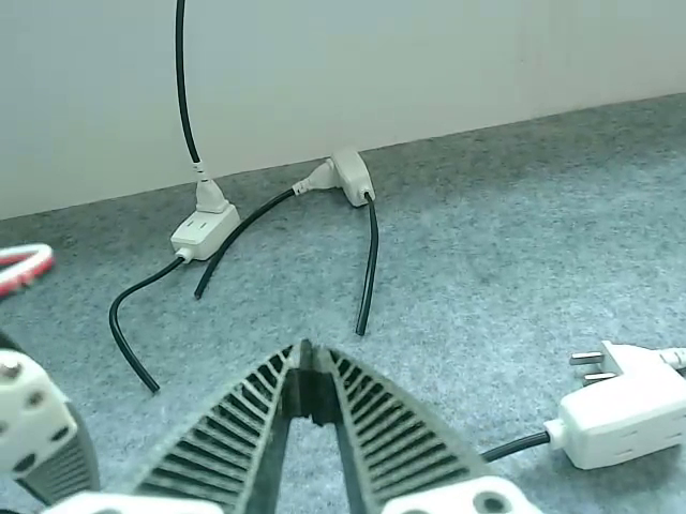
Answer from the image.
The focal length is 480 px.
Operator: Give the depth of the white adapter at pixel (626, 405) relative to the camera.
Robot: About 7.3 inches.
Operator: Give the depth of the spot at pixel (332, 366) relative to the camera.
Robot: About 4.5 inches.
Operator: Give the depth of the spot at pixel (204, 136) relative to the camera.
Robot: About 16.6 inches.
Operator: Give the depth of the spot at pixel (262, 89) relative to the camera.
Robot: About 15.9 inches.
Operator: Give the depth of the spot at pixel (143, 435) relative to the camera.
Robot: About 9.4 inches.
Operator: Give the depth of the spot at pixel (594, 59) relative to the camera.
Robot: About 16.6 inches.
